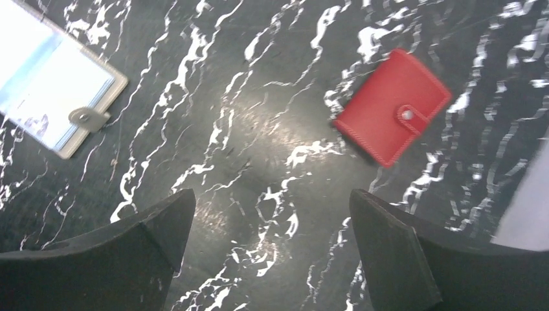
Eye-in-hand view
In the pointing direction, the distance still to close between the jaws and the red wallet at 392,109 is 5.5 inches.
I need to move sideways to line up with the red wallet at 392,109, and the move is 4.8 inches right.
